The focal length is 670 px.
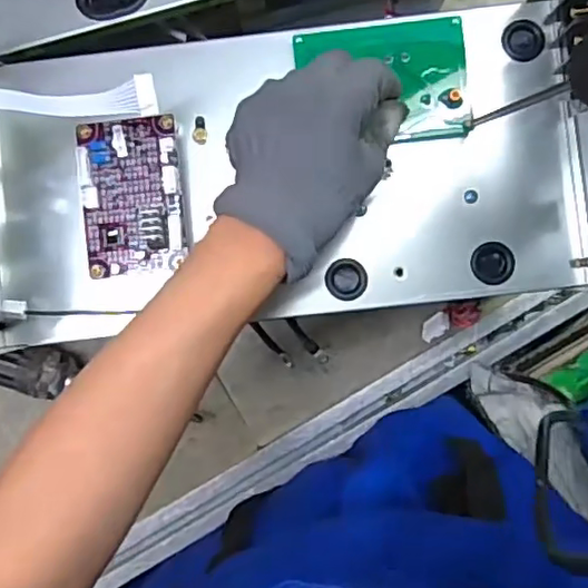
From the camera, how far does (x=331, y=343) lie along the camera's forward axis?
23.05 inches

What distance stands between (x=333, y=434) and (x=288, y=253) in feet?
0.977

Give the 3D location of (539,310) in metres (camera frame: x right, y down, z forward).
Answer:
(0.217, 0.012, 0.594)

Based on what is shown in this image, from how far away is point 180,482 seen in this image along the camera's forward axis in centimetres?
60.7

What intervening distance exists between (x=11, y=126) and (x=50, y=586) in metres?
0.298

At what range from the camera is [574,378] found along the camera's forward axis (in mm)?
565

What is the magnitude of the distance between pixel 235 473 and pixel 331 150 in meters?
0.370

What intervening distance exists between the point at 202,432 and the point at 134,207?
0.271 m

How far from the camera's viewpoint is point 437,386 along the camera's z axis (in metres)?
0.587

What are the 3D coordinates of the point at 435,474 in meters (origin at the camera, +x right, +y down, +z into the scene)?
(0.094, 0.117, 0.453)

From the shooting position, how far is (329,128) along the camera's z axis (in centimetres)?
32.0

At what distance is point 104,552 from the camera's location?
0.325m

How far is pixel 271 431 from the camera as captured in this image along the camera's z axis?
60.4cm

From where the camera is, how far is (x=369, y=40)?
1.300 ft

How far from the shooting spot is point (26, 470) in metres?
0.314

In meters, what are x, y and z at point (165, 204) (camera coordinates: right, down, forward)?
(-0.076, -0.055, 0.396)

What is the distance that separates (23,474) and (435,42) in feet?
1.070
